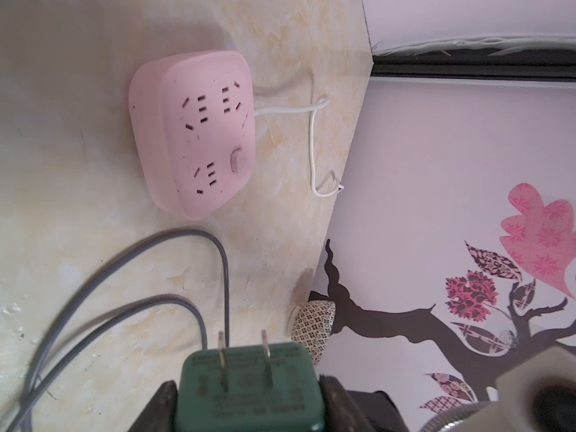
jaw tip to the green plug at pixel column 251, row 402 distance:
2 cm
